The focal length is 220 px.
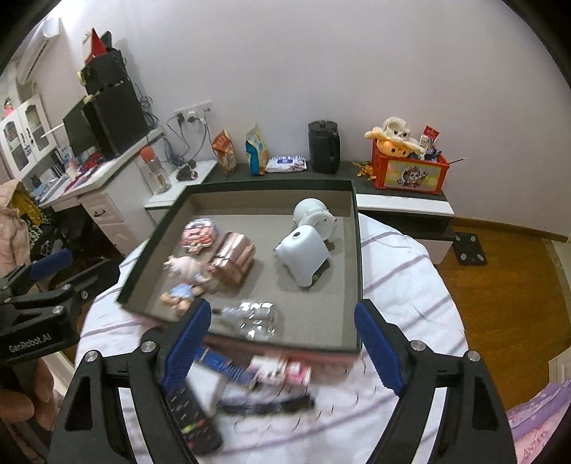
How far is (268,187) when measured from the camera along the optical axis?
32.8cm

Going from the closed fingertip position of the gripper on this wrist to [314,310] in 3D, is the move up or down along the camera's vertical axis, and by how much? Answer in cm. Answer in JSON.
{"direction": "down", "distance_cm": 3.6}

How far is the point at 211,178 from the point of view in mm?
1069

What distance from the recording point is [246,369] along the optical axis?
192 mm

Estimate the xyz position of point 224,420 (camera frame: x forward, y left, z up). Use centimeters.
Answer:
(16.4, 5.7, -17.7)

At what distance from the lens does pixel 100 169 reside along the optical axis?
0.759 meters

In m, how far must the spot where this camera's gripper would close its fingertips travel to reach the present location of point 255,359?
0.081

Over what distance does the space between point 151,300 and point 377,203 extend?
31.64 inches

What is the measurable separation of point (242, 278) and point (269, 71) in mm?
937

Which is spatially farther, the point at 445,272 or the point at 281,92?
the point at 445,272

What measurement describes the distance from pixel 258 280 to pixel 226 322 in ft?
0.217

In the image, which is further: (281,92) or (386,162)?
(281,92)

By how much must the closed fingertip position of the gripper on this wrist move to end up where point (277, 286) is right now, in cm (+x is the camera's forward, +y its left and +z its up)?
(13.1, 0.6, -1.4)

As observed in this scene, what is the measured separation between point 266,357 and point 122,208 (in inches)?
40.47

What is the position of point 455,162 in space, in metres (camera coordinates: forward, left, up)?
(0.849, -0.938, 0.443)

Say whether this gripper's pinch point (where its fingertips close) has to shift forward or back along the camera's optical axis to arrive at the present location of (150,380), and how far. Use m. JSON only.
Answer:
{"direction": "back", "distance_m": 0.077}

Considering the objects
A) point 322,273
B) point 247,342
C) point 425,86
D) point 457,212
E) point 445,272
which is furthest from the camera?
point 457,212

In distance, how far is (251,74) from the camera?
30.21 inches

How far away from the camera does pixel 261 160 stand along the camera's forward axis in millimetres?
982

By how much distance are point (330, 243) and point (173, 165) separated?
1227 mm

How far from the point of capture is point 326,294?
24.5 cm

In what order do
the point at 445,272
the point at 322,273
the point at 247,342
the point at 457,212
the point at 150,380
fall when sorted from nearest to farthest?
the point at 150,380 → the point at 247,342 → the point at 322,273 → the point at 445,272 → the point at 457,212

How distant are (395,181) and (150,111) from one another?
1340 millimetres

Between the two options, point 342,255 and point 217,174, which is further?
point 217,174

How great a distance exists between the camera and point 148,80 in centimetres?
77.9

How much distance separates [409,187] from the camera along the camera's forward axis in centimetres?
80.8

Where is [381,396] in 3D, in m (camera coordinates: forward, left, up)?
(0.160, -0.097, -0.147)
